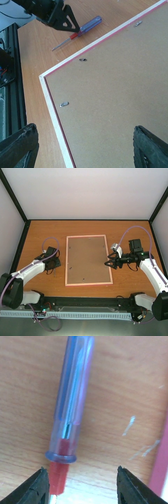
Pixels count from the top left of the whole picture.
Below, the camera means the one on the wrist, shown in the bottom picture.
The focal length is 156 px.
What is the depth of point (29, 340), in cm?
12.2
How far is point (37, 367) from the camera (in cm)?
12.3
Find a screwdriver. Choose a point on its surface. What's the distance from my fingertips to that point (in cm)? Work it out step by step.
Where the fingertips would meet: pixel (82, 478), depth ≈ 9.5 cm
Screwdriver: pixel (72, 401), depth ≈ 11.2 cm
Ahead = object depth - fingertip depth = 11.2 - 9.5 = 1.7 cm
Right of the fingertips ≈ -0.7 cm
Down from the fingertips ≈ -4.9 cm
Total distance = √(ahead² + right² + down²) = √(1.7² + (-0.7)² + (-4.9)²) = 5.2 cm
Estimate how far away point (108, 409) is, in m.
0.133
